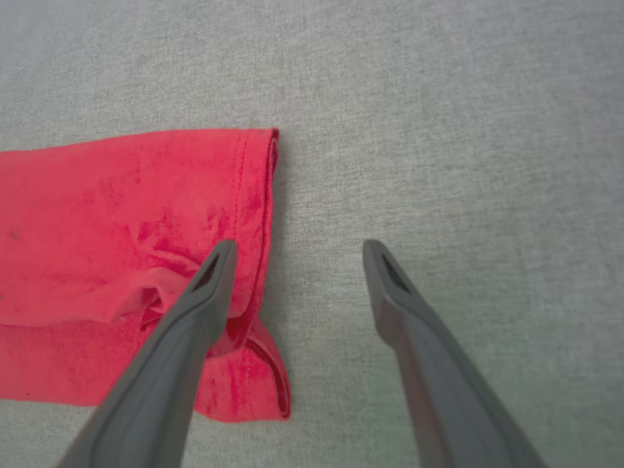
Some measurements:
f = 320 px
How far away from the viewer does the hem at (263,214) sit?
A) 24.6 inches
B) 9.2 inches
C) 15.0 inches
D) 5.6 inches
D
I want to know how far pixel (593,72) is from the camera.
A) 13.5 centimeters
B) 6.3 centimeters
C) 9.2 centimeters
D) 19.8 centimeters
A
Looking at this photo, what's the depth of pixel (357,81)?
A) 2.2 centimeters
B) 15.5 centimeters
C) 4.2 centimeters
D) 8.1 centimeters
B
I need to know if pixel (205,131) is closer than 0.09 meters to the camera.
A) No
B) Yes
A
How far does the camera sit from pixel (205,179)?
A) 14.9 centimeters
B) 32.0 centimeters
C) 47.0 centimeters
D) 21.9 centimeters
A
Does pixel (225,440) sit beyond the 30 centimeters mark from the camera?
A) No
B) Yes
A
